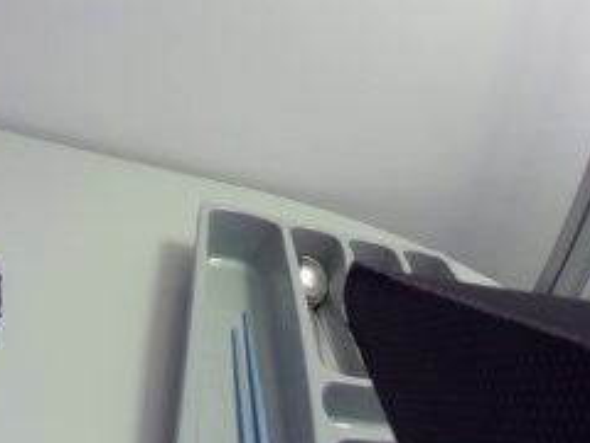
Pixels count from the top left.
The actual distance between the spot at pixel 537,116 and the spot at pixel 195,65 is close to 57.6 centimetres.
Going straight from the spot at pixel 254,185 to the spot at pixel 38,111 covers 34.5 centimetres.
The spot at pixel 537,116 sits 88.4 centimetres from the camera.
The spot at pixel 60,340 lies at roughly 38.5 centimetres from the camera.
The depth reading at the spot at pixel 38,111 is 74.4 centimetres.
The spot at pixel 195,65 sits 75.7 centimetres from the camera.
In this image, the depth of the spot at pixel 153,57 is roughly 74.2 centimetres.
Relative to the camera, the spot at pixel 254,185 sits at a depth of 84.9 centimetres.
